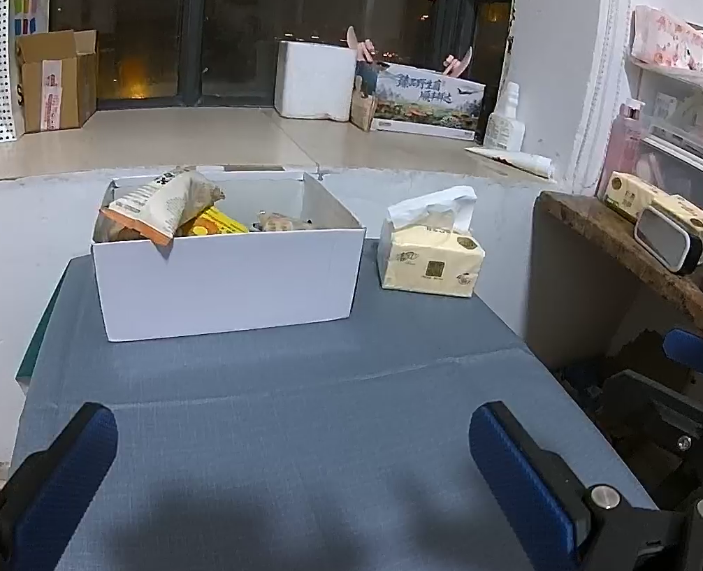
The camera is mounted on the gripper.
**Question:** Work out which of the wooden shelf @ (647, 258) and the point at (475, 226) is closer to the camera.
**Answer:** the wooden shelf @ (647, 258)

**Question:** I wonder if the yellow tissue pack @ (430, 255) is further away from the camera than the blue-grey table @ (291, 426). Reply YES or NO.
**Answer:** YES

**Question:** i need the depth for the white open box @ (228, 279)
**Answer:** 16.7 in

**Question:** Depth-wise, which is further back, the point at (455, 156) or the point at (35, 256)?
**Answer:** the point at (455, 156)

**Question:** What is the range offset of the point at (506, 218) behind the point at (422, 338)?
**Answer:** 11.3 in

**Question:** The point at (175, 50) and the point at (105, 343): which one is nearer to the camera?
**Answer:** the point at (105, 343)

